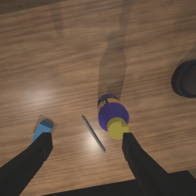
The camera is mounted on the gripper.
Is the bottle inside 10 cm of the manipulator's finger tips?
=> Yes
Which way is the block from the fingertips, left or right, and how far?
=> Left by 12.4 cm
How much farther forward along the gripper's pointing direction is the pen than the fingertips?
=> Approx. 12.9 cm
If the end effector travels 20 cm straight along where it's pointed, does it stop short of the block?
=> No
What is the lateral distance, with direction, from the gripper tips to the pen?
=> Right by 0.3 cm
